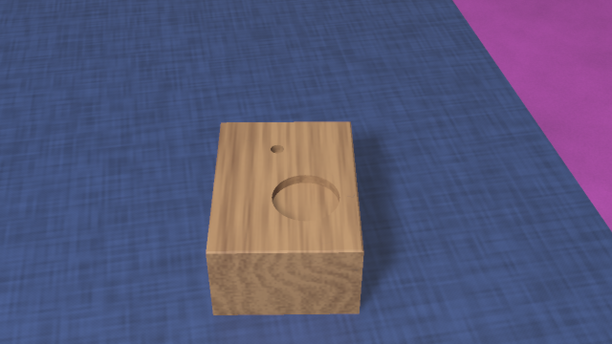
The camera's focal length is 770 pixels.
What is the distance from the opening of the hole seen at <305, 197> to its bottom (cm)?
roughly 0.3 cm

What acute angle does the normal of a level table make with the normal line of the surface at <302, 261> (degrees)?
roughly 90°

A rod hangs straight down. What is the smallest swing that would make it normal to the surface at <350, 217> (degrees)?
roughly 0°

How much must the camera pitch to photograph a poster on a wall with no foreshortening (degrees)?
roughly 41°

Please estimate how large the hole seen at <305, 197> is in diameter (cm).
roughly 2.1 cm

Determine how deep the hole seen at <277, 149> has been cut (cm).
roughly 0.3 cm

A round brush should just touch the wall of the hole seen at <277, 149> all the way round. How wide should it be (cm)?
roughly 0.4 cm

